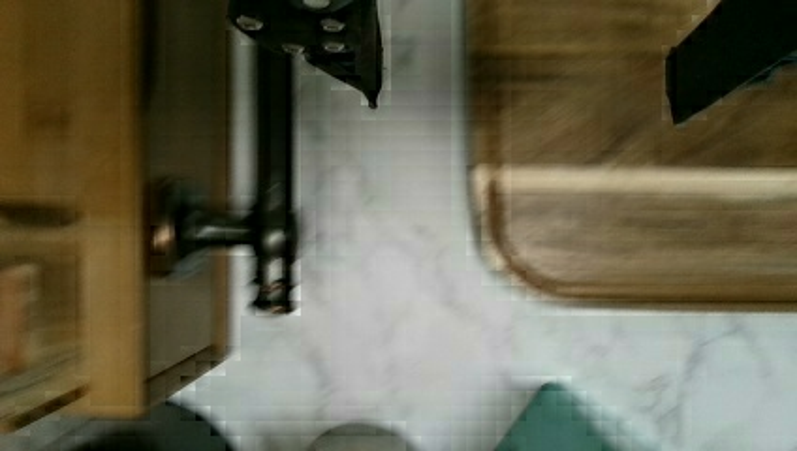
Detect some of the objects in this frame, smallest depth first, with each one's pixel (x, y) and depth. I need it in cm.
1. wooden drawer: [104, 100], 24.8 cm
2. wooden cutting board: [585, 185], 35.5 cm

